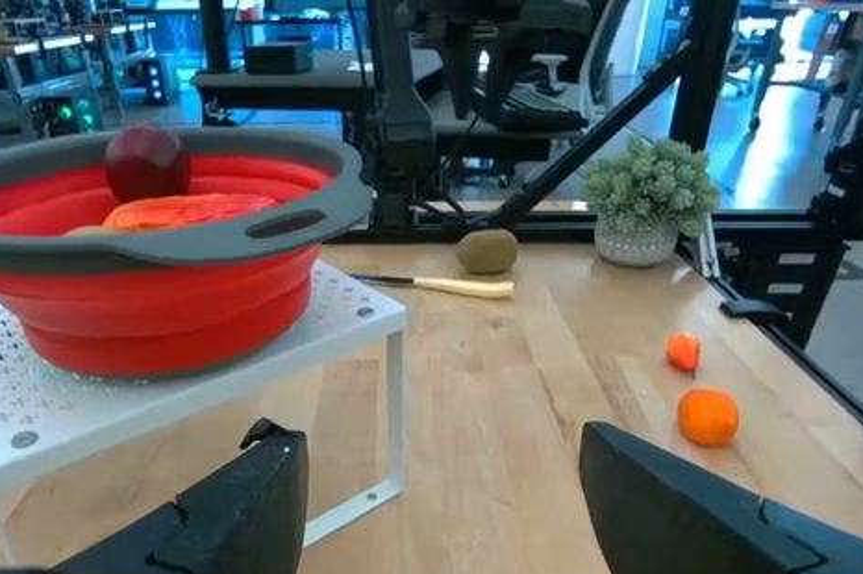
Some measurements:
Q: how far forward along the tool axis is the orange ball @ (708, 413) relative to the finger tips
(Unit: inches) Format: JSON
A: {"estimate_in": 11.4}
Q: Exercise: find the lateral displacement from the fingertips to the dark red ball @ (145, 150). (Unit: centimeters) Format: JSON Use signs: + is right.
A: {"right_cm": -14.2}
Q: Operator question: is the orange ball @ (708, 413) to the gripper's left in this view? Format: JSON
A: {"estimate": false}
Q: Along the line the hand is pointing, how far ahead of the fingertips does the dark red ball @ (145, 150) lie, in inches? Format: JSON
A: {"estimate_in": 9.6}
